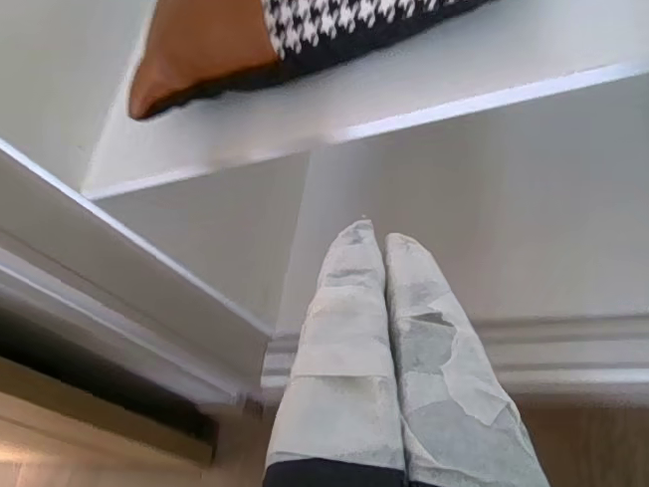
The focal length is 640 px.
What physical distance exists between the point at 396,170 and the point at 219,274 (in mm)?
380

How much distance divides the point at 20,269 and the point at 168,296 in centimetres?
23.7

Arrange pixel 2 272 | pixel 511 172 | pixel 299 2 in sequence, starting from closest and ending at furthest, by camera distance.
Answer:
1. pixel 299 2
2. pixel 2 272
3. pixel 511 172

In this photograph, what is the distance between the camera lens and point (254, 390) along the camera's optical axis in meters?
1.118

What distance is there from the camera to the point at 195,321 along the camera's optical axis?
1.001 meters

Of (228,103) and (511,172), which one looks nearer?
(228,103)

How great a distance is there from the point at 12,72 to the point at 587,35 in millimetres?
620

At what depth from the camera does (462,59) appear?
579 mm

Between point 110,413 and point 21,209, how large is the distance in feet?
1.261

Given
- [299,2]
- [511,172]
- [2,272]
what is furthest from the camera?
[511,172]

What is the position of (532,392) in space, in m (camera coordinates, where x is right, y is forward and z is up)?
(0.297, 0.905, -0.215)

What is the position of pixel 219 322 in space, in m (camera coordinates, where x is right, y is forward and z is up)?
(-0.173, 1.051, -0.131)

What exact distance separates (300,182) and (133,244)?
1.429ft

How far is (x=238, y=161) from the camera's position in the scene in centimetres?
68.8

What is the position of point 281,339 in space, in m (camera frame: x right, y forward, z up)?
(-0.077, 1.135, -0.172)

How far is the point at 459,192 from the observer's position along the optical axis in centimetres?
108.9

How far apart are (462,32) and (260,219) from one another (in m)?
0.612

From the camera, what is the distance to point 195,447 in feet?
3.752

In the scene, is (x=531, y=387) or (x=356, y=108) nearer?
(x=356, y=108)

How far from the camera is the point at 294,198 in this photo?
123.5 cm

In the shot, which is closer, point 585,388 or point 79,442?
point 585,388

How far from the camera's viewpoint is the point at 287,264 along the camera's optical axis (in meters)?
1.197

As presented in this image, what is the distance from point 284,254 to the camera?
1.193m
